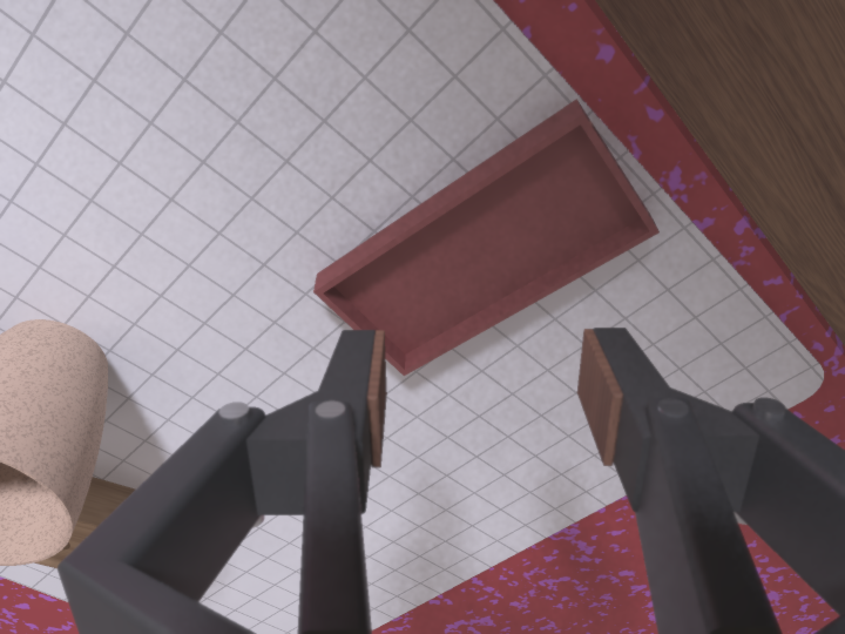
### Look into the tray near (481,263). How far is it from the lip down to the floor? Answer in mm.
approx. 8 mm

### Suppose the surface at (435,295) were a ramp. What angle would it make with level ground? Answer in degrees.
approx. 0 degrees

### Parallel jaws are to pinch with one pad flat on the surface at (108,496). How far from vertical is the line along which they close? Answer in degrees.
approx. 90 degrees

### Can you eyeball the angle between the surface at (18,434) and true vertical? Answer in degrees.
approx. 3 degrees

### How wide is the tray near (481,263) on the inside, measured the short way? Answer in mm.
approx. 42 mm

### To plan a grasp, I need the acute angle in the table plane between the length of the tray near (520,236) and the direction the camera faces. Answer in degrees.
approx. 53 degrees

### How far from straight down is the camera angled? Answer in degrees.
approx. 39 degrees

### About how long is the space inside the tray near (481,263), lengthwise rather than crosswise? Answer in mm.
approx. 93 mm

